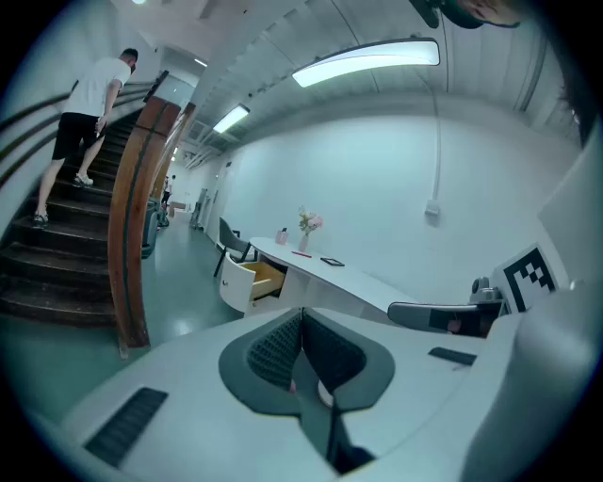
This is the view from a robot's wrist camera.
How far away from the viewer does the spot at (421,172) sit?
Answer: Around 0.84 m
Between the spot at (214,180) and the spot at (258,180), which is at greater depth?
Answer: The spot at (214,180)
From where the camera sits, does the spot at (311,161) lie nearer than the spot at (412,173)? Return a boolean.
Answer: False
What is the depth value of the spot at (372,168)?
Answer: Around 1.08 m
Tell me how far it is between the spot at (372,168) and the spot at (214,180).
Answer: Around 4.03 m
Any idea how far the spot at (311,161) is from the spot at (421,172)?
Answer: Around 1.10 m
Distance of the spot at (171,207) from the lens?
Answer: Around 3.41 m
